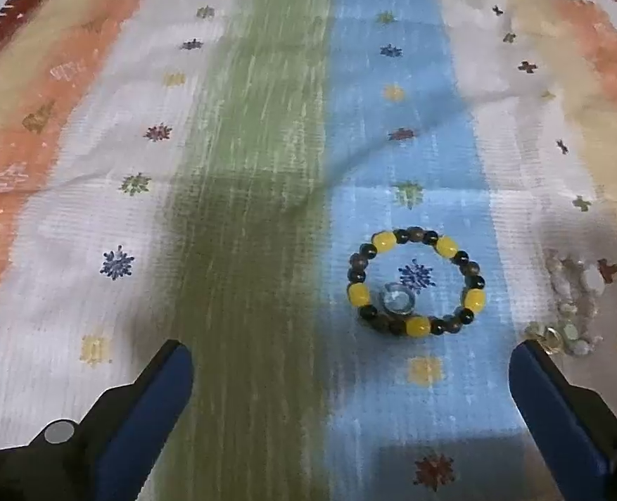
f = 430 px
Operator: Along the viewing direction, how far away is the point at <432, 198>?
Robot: 28.6 centimeters
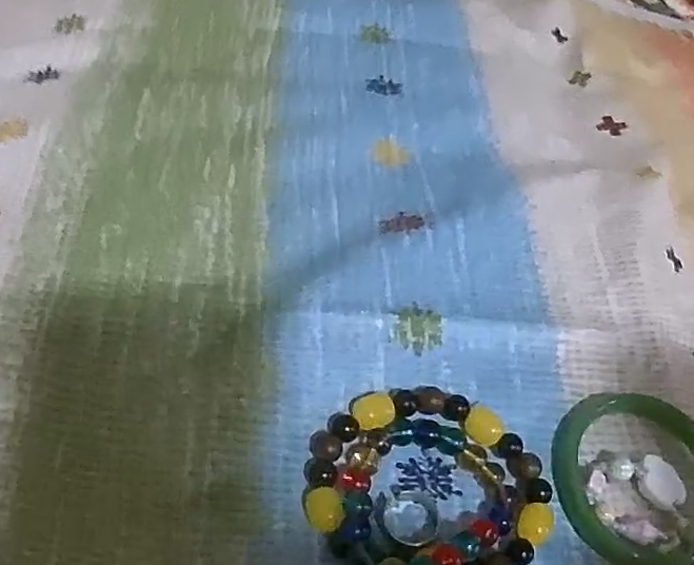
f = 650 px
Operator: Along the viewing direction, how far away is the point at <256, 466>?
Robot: 20.2 centimeters
